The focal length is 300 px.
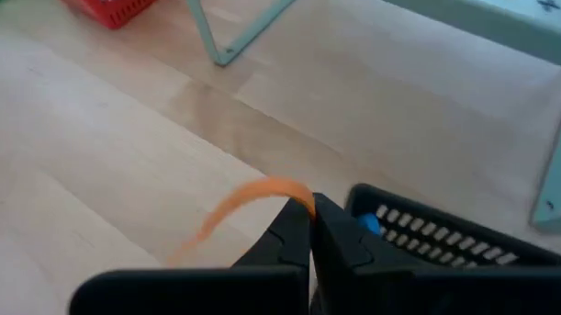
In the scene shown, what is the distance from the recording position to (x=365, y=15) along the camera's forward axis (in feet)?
1.01

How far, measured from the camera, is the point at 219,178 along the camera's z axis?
0.23 metres

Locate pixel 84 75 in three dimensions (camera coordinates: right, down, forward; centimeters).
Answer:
(-19.1, -8.0, 29.0)

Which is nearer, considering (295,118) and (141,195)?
(141,195)

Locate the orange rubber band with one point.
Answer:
[269, 187]

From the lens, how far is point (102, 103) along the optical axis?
0.27 meters

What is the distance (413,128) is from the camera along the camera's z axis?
9.58 inches

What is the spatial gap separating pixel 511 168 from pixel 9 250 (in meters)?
0.38

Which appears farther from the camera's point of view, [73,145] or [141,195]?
[73,145]

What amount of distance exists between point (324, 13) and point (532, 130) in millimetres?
219

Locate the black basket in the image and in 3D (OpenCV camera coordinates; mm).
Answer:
(450, 235), at (96, 44, 166)

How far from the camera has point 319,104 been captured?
10.21 inches

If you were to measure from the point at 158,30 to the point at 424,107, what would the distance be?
0.904 ft

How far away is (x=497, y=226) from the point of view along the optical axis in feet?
0.67

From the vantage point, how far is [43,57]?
12.00 inches

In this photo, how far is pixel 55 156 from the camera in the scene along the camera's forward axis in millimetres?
250

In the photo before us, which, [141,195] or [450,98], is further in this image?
[450,98]

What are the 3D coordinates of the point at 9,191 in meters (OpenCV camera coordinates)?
(-0.215, 0.027, 0.237)

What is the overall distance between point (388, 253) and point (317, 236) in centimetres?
2.8
